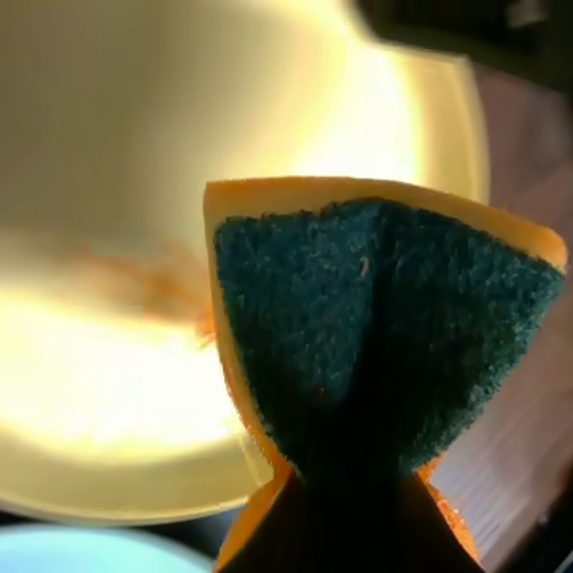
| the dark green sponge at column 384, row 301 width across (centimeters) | 4.3 |
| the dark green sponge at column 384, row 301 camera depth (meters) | 0.073 |
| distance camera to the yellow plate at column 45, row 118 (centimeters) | 13.8 |
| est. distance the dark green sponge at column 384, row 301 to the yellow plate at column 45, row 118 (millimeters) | 118 |
